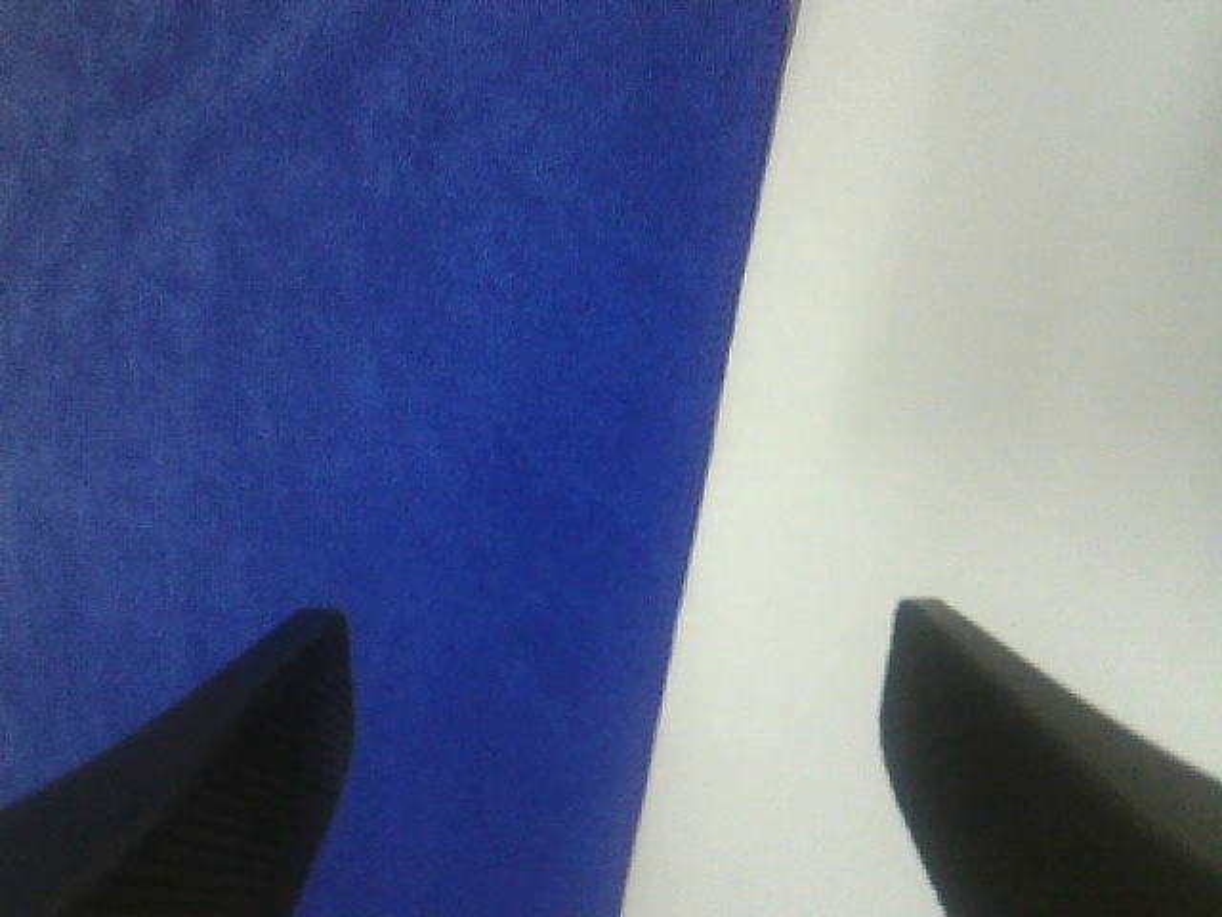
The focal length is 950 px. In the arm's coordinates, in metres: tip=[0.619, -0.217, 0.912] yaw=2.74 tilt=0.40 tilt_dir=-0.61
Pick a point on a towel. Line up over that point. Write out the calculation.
Towel: pixel (365, 365)
Spot straight below the gripper: (822, 387)
Offset right in the image: about -0.148 m
Offset up in the image: about -0.007 m (as if seen from straight overhead; perspective puts the point's pixel above the landing spot)
Image right, in the arm's axes = (cos(yaw), sin(yaw)) = (cos(2.74), sin(2.74)) = (-0.920, 0.391)
Image up, in the arm's axes = (-sin(yaw), cos(yaw)) = (-0.391, -0.920)
Move = offset right * image right + offset up * image up = -0.148 * (-0.920, 0.391) + (-0.007) * (-0.391, -0.920) = (0.139, -0.051) m
Goal = tip + move = (0.619, -0.217) + (0.139, -0.051) = (0.758, -0.268) m
Distance to move = sqrt(0.139^2 + (-0.051)^2) = 0.148 m
Lined up to begin with (within 0.02 m)? 0.148 >= 0.02, so no
